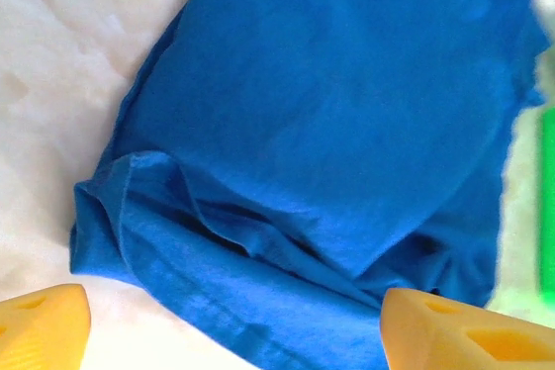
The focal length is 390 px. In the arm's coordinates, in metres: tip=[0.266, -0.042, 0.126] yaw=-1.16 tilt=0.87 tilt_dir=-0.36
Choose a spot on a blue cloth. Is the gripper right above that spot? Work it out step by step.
Blue cloth: at (265, 148)
Going straight down, the gripper lands at: (93, 263)
Offset right in the image ≈ 0.091 m
Offset up in the image ≈ 0.059 m
Image right, in the arm's axes = (cos(yaw), sin(yaw)) = (cos(-1.16), sin(-1.16)) = (0.399, -0.917)
Image up, in the arm's axes = (-sin(yaw), cos(yaw)) = (0.917, 0.399)
Move = offset right · image right + offset up · image up = 0.091 · (0.399, -0.917) + 0.059 · (0.917, 0.399) = (0.090, -0.060) m
Goal = tip + move = (0.266, -0.042) + (0.090, -0.060) = (0.356, -0.102) m
Distance to move = √(0.090² + (-0.060)²) = 0.108 m
Lined up (within 0.02 m)? 0.108 ≥ 0.02, so no
